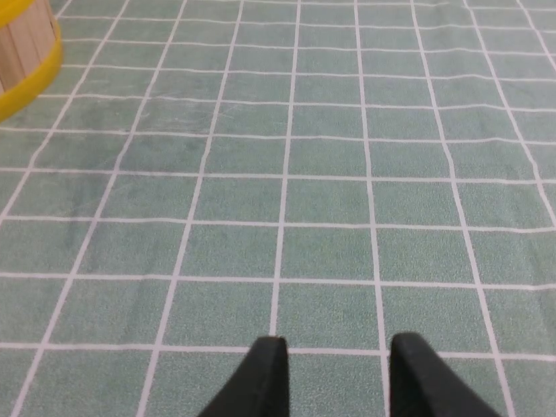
- Tell me the distance from the camera to the point at (283,61). (Unit: centimetres)
- 45.0 centimeters.
- Please give distance of the point at (283,61) from the point at (207,67). (Unit: centimetres)
- 5.6 centimeters.
- How far away from the viewer does the point at (339,33) sit (centimetres)?
- 48.2 centimeters.
- Estimate the camera's range to the point at (98,409). (Unit: centimetres)
- 24.0 centimeters.
- Tell me which of the point at (510,361) and the point at (224,163) is more distant from the lens.
- The point at (224,163).
- What's the camera depth reading for the point at (207,67) (centimetres)?
- 44.4 centimeters.
